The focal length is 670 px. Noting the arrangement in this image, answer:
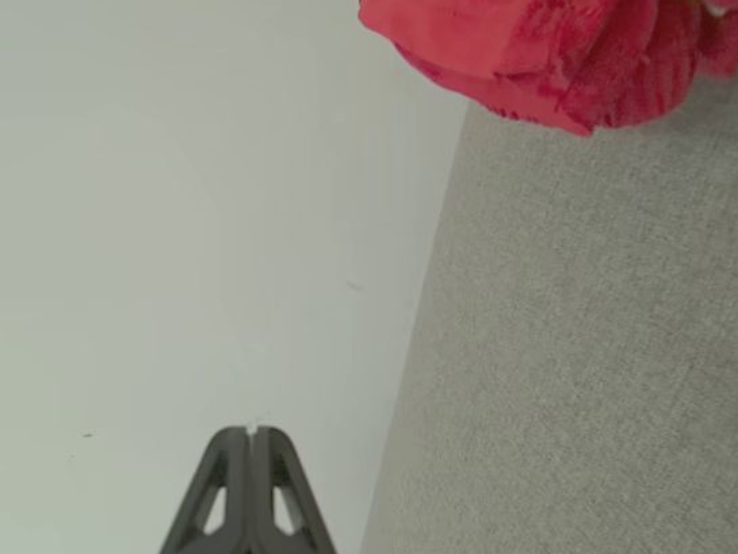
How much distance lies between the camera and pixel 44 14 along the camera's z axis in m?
0.37

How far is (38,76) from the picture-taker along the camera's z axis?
37.3 cm

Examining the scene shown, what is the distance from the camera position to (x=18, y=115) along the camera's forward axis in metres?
0.37

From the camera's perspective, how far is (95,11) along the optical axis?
1.242ft
